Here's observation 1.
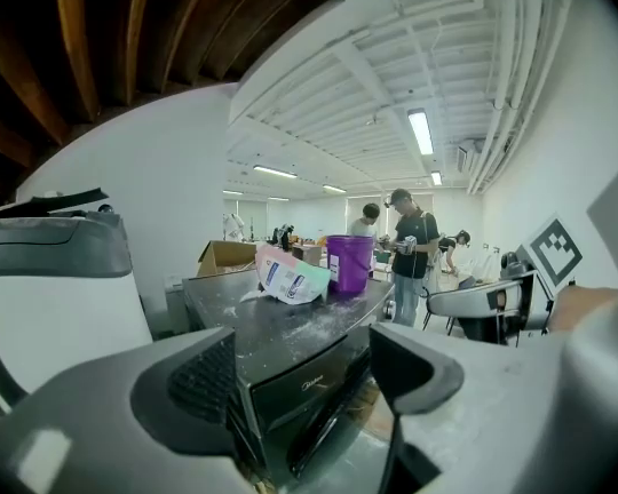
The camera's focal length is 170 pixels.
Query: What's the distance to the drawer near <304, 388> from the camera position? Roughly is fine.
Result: 0.2 m
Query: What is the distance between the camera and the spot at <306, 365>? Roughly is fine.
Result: 0.2 m
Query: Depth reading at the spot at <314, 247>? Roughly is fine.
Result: 4.7 m
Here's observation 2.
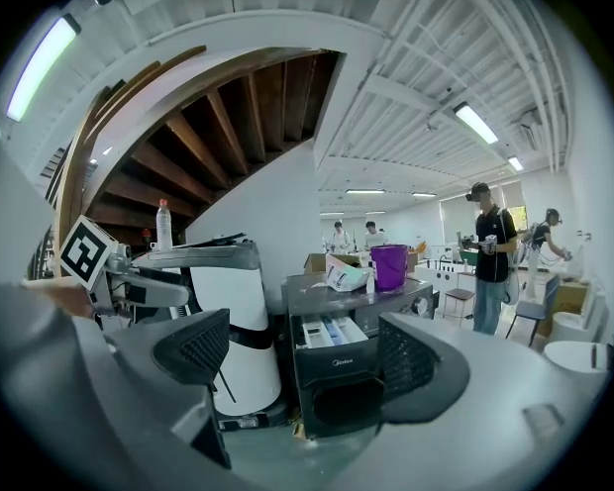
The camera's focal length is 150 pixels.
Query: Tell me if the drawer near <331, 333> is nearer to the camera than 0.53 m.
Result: Yes
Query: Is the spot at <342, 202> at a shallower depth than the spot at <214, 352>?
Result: No
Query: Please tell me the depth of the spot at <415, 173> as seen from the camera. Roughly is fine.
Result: 3.0 m
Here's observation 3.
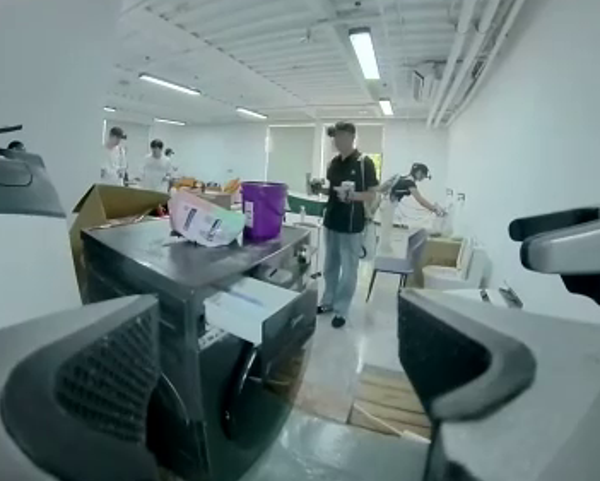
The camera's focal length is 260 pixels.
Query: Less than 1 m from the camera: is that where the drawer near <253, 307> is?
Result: Yes
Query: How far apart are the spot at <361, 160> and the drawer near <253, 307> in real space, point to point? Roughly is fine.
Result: 1.8 m
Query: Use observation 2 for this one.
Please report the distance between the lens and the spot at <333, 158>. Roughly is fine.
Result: 2.6 m
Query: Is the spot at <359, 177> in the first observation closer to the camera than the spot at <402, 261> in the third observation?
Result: No
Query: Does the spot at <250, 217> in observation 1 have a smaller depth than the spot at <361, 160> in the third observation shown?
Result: No
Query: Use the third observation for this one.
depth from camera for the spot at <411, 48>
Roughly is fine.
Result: 2.3 m
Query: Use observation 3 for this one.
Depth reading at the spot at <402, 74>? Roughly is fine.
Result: 3.0 m
